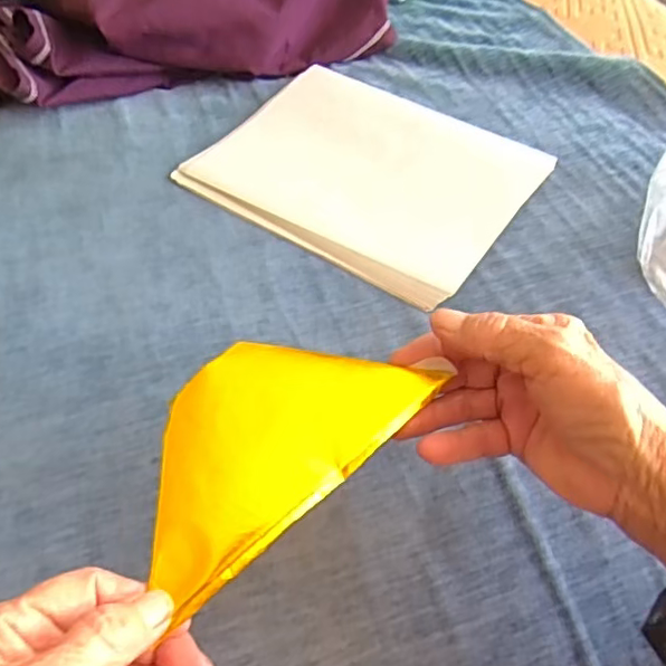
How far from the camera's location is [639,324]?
42.6 cm

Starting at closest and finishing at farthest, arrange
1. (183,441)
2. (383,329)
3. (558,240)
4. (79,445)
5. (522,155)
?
1. (183,441)
2. (79,445)
3. (383,329)
4. (558,240)
5. (522,155)

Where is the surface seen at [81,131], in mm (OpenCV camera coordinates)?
(-224, -180, 574)

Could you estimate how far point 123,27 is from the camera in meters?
0.58

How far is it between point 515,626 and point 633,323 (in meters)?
0.22

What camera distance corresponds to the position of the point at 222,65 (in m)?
0.61

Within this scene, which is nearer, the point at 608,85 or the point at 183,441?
the point at 183,441

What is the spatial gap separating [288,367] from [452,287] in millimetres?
174

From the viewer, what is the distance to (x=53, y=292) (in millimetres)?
455

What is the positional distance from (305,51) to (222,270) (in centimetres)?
29.1

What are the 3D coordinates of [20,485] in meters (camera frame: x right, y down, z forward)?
(-0.175, 0.085, 0.361)

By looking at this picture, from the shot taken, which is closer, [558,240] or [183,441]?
[183,441]

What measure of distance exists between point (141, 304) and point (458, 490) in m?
0.25

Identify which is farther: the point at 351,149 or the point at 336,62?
the point at 336,62

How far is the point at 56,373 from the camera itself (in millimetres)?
409

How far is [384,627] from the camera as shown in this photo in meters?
0.31

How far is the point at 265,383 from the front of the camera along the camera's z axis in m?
0.30

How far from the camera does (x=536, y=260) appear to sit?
0.47m

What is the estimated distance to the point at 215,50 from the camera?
0.60 metres

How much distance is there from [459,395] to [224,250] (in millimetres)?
228

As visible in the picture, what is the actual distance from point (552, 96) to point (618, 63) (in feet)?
0.23

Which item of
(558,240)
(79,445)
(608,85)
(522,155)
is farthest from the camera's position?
(608,85)

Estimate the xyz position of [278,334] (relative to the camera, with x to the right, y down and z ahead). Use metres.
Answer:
(-0.036, 0.001, 0.433)
